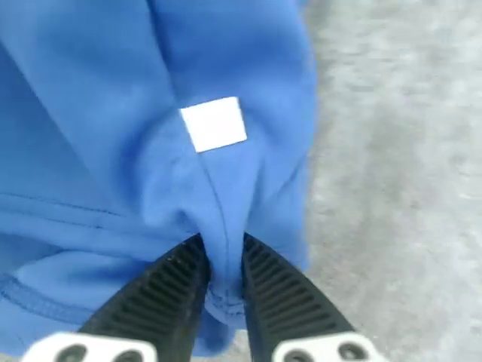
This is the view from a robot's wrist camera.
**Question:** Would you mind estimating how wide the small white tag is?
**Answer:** 21 millimetres.

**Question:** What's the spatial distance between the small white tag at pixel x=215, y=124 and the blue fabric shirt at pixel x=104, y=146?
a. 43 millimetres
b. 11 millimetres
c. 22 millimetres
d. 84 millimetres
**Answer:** a. 43 millimetres

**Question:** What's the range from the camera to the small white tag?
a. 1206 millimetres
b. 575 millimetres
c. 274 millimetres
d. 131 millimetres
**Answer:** d. 131 millimetres

